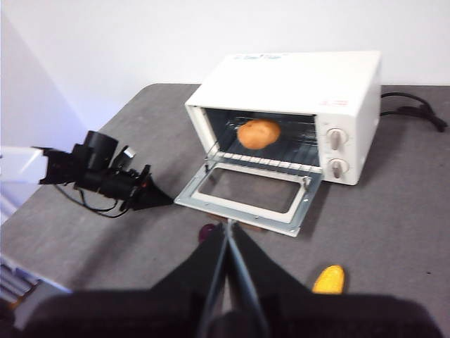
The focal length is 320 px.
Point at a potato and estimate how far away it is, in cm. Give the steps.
Pixel: (259, 133)
Endpoints: (237, 134), (280, 134)
Size in pixels = 280 - 237 = 43 px
Real size ~ 9.2 cm
Distance from the camera = focal length * real size / size in pixels = 320 * 9.2 / 43 = 68.5 cm
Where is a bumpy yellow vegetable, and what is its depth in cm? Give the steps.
Pixel: (329, 279)
Endpoints: (316, 279), (345, 279)
Size in pixels = 345 - 316 = 29 px
Real size ~ 4.7 cm
Distance from the camera = focal length * real size / size in pixels = 320 * 4.7 / 29 = 51.9 cm
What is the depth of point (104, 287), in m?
0.656
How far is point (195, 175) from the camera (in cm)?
75.2
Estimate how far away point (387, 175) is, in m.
0.660
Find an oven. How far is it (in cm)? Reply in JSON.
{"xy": [295, 74], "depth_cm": 64.2}
